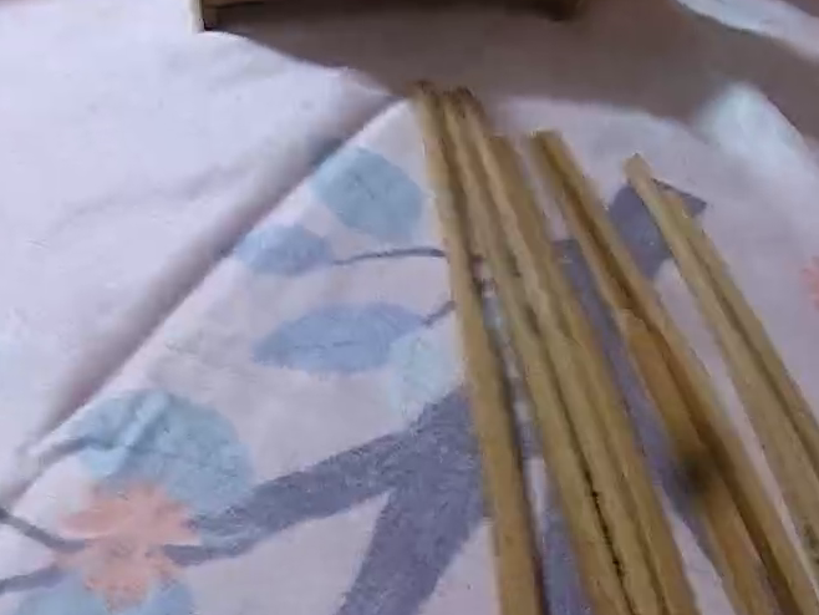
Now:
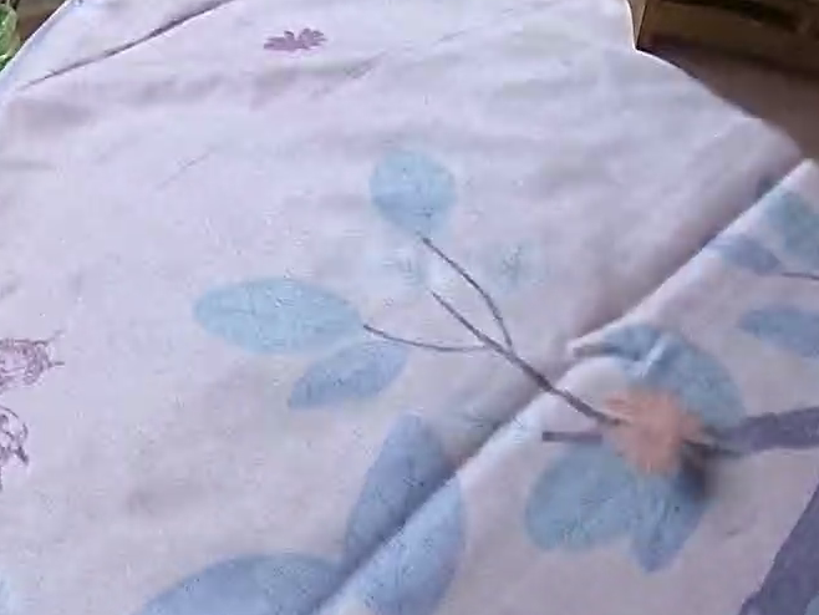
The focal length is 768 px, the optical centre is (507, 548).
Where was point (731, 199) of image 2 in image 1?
[271, 183]
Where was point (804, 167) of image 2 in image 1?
[389, 113]
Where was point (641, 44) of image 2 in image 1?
[207, 23]
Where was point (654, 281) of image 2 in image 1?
[146, 328]
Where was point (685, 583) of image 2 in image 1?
out of view
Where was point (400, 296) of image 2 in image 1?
out of view
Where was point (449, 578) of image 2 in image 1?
out of view
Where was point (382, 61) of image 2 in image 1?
out of view
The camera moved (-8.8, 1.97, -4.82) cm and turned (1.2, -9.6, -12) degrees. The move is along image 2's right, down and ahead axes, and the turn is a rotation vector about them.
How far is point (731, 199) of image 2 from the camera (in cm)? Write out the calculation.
Match in image 1: (271, 183)
Lens distortion: too large to triangulate
Depth by eye ~ 23.9 cm
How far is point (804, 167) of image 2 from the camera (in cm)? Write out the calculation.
Match in image 1: (389, 113)
Lens distortion: too large to triangulate
Depth by eye ~ 25.4 cm
